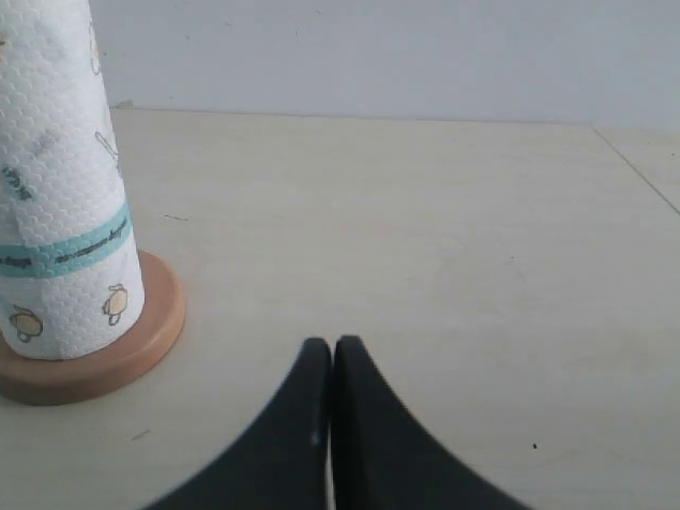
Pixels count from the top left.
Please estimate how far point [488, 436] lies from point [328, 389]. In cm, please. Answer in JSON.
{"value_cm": 23.8}
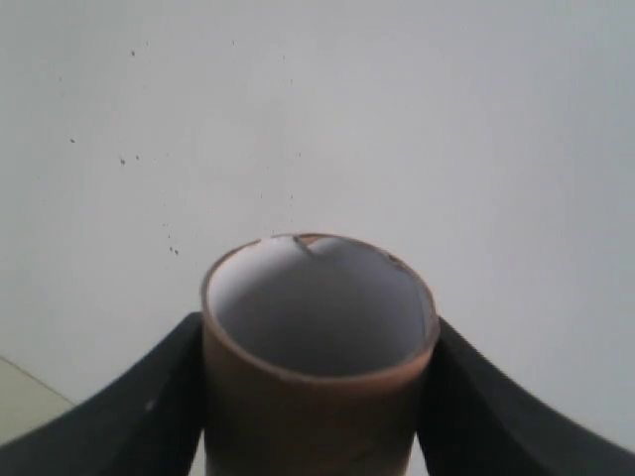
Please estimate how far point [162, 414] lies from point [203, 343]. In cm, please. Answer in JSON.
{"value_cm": 2.2}
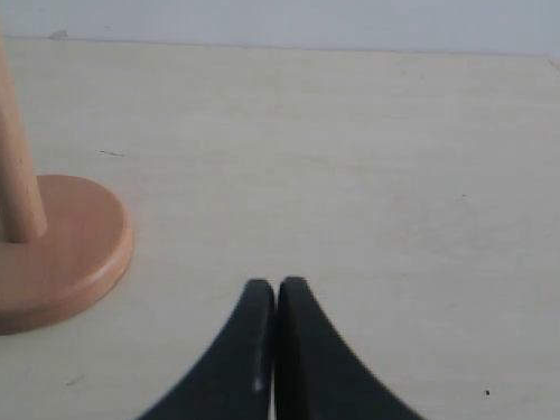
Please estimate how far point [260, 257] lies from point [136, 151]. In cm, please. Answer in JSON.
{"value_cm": 16.5}
